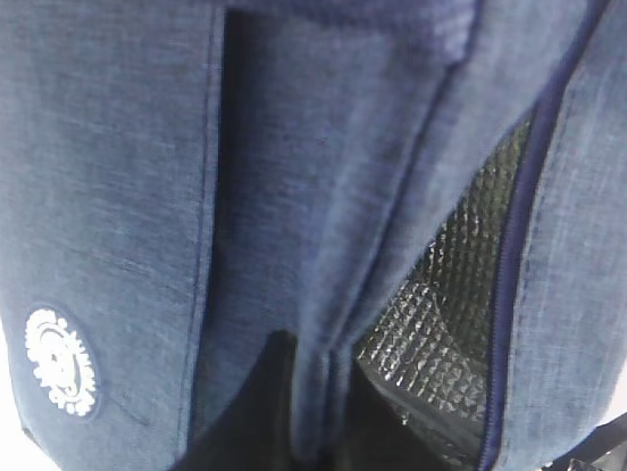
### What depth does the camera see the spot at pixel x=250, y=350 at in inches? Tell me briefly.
Seen from the camera, the spot at pixel x=250, y=350 lies at a depth of 4.9 inches.

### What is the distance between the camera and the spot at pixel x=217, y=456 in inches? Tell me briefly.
The camera is separated from the spot at pixel x=217, y=456 by 2.9 inches.

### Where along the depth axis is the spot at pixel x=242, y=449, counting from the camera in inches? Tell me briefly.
The spot at pixel x=242, y=449 is at a depth of 3.0 inches.

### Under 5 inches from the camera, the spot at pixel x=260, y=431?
yep

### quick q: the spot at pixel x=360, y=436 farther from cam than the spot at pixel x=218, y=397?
nope

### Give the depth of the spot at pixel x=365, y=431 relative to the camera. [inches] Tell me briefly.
The distance between the lens and the spot at pixel x=365, y=431 is 3.2 inches.

